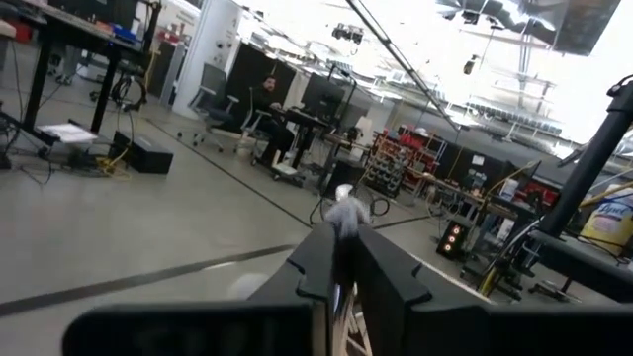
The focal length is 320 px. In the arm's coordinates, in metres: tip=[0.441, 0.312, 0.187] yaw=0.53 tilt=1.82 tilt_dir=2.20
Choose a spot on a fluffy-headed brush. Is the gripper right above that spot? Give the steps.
Fluffy-headed brush: pixel (345, 210)
Going straight down, the gripper lands at: (349, 236)
Offset right in the picture ≈ -0.006 m
Offset up in the picture ≈ -0.004 m
Picture right, in the arm's axes = (cos(yaw), sin(yaw)) = (cos(0.53), sin(0.53)) = (0.863, 0.506)
Picture up, in the arm's axes = (-sin(yaw), cos(yaw)) = (-0.506, 0.863)
Move = offset right × picture right + offset up × picture up = -0.006 × (0.863, 0.506) + (-0.004) × (-0.506, 0.863) = (-0.003, -0.006) m
Goal = tip + move = (0.441, 0.312) + (-0.003, -0.006) = (0.438, 0.306) m
Distance to move = √((-0.003)² + (-0.006)²) = 0.007 m
Lined up (within 0.02 m)? 0.007 < 0.02, so yes
